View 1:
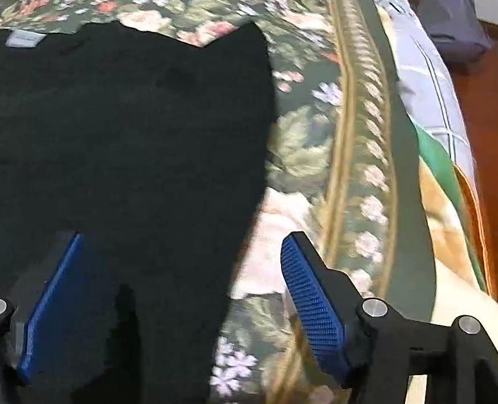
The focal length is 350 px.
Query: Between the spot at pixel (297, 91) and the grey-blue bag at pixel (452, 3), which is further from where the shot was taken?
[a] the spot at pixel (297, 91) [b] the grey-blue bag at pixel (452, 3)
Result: b
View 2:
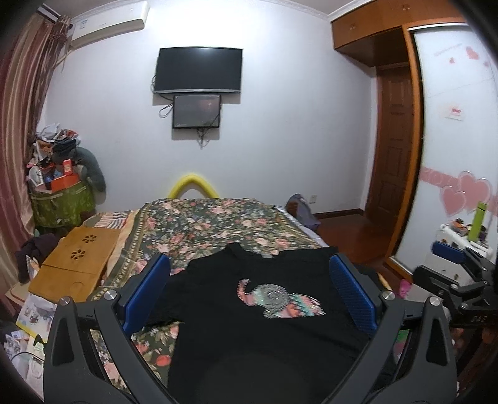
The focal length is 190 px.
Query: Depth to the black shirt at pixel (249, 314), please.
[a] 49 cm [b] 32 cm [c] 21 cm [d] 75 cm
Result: b
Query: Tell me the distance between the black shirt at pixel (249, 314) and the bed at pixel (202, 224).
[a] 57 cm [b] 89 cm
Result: a
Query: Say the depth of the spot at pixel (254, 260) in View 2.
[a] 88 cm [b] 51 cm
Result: b
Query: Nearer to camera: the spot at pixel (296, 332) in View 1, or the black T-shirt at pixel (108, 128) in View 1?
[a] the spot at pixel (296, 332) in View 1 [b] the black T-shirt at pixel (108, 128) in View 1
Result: a
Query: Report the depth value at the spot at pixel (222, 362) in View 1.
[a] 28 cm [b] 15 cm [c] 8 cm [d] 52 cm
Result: b
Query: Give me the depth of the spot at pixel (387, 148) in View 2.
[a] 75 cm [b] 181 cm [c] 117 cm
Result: b
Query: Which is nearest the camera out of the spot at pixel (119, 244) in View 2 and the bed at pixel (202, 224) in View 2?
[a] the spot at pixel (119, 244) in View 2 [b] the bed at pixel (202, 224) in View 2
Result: a
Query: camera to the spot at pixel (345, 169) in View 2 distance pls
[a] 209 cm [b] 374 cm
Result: a
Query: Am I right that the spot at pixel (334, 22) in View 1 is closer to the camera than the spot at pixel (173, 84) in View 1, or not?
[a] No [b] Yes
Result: a
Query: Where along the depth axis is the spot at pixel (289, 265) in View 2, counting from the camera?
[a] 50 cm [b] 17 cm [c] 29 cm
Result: a
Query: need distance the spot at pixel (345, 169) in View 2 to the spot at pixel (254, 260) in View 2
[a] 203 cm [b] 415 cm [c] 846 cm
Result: a
